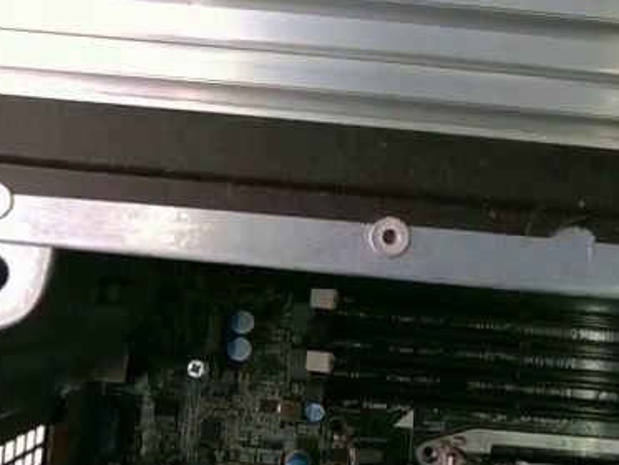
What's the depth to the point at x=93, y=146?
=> 82mm or so.
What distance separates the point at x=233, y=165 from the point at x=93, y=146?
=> Just about 18mm.
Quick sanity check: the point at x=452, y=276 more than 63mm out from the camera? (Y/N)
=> Y
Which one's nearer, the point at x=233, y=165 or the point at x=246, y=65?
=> The point at x=233, y=165 is nearer.
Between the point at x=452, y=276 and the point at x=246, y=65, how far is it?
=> Straight line: 200mm.
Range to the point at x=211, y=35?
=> Looks like 264mm.
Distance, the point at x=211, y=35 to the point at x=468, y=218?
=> My estimate is 207mm.
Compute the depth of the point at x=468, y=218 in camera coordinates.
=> 81mm from the camera.
